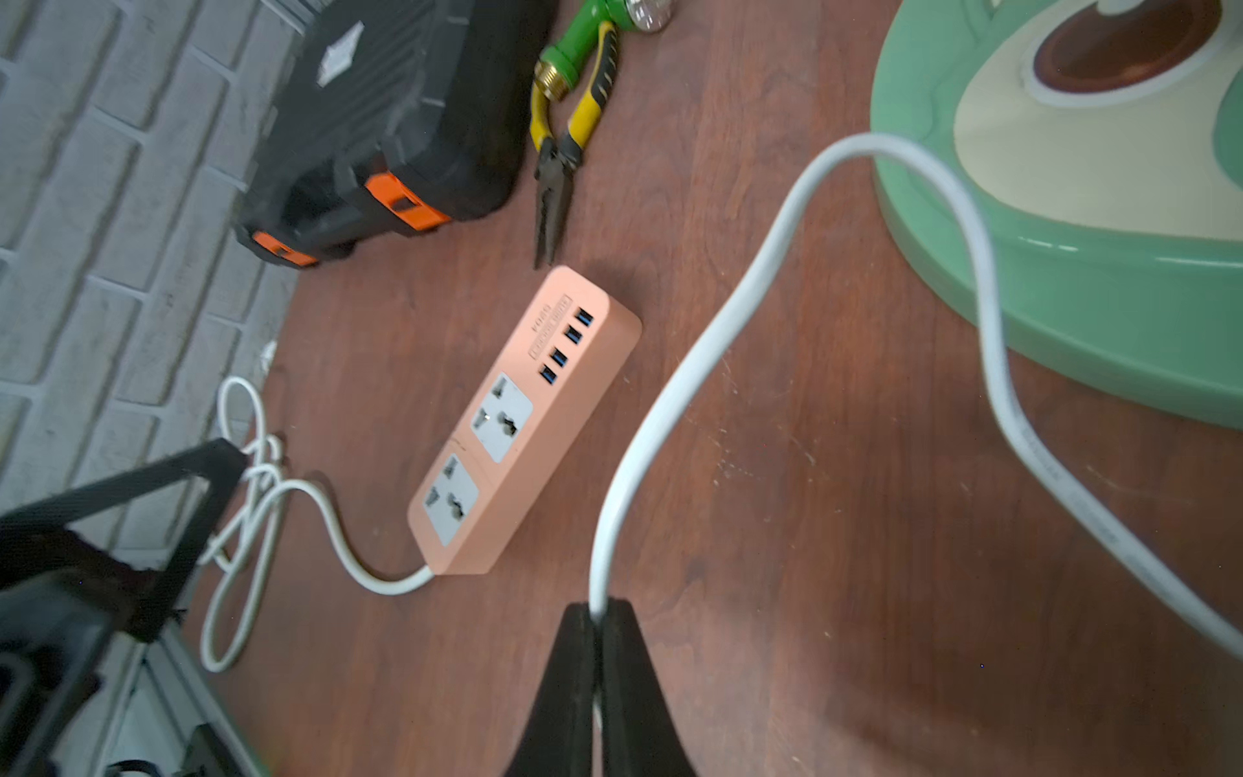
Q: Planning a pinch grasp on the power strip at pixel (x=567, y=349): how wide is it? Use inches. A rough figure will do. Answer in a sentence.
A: To fit around the power strip at pixel (x=567, y=349), the fingers should spread 2 in.
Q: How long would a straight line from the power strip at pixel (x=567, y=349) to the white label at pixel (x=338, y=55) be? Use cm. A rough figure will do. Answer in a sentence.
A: A straight line from the power strip at pixel (x=567, y=349) to the white label at pixel (x=338, y=55) would be 39 cm long.
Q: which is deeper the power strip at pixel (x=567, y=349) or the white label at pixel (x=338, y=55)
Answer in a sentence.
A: As for the power strip at pixel (x=567, y=349) and the white label at pixel (x=338, y=55), the farther away is the white label.
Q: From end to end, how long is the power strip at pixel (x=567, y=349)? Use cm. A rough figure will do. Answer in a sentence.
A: In the real world, the longest dimension of the power strip at pixel (x=567, y=349) is about 16 cm.
